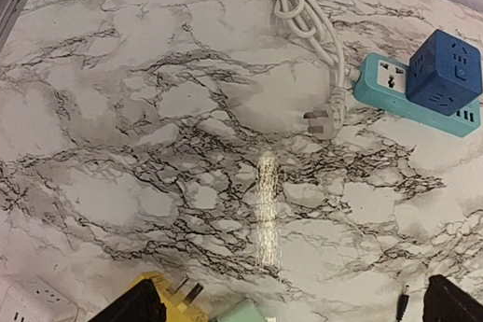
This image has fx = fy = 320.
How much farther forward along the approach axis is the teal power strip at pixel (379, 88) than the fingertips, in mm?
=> around 243 millimeters
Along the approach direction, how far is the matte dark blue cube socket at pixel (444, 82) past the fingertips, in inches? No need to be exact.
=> around 8 inches
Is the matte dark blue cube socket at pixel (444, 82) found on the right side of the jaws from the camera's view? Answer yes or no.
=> yes
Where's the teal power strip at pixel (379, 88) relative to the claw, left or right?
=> right
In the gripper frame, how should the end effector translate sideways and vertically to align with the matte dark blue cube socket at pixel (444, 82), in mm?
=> right: 144 millimeters; up: 21 millimeters
